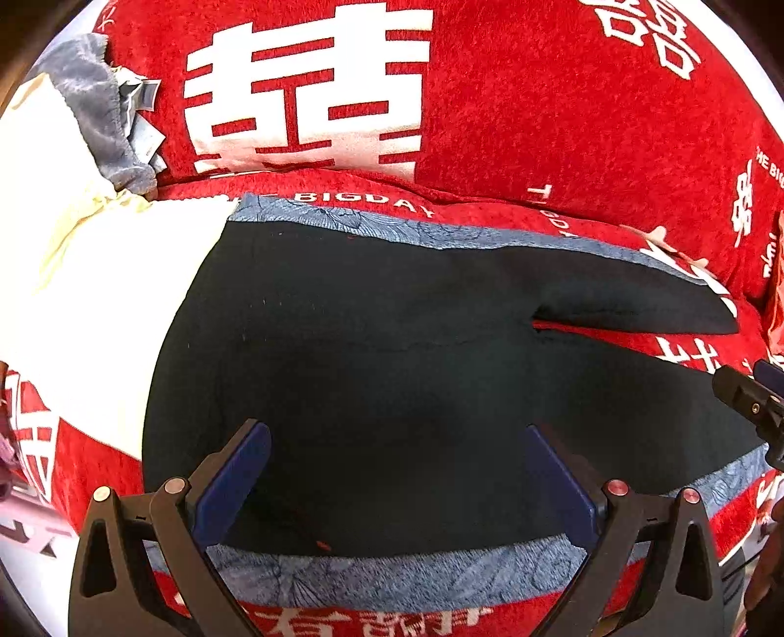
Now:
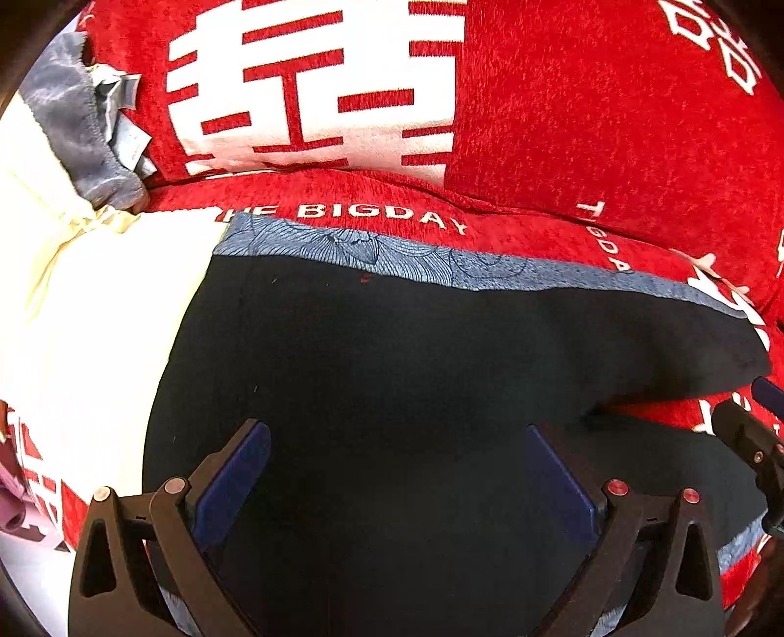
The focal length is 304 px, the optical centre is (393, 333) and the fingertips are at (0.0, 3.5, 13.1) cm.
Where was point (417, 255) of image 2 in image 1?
[391, 224]
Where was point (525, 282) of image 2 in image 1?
[481, 243]
